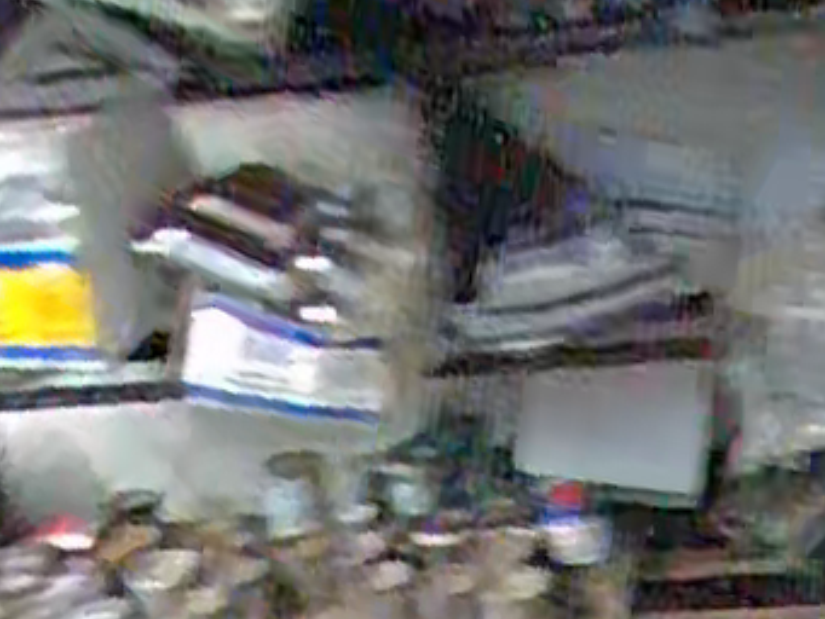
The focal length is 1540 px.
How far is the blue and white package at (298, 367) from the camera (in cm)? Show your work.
Endpoints: (181, 340), (389, 397)
Actual span ≈ 21.5 cm
Apparent span = √((389 - 181)² + (397 - 340)²) = 216 px
Distance from the camera = focal length · actual span / apparent span = 1540 · 21.5 / 216 = 153.3 cm
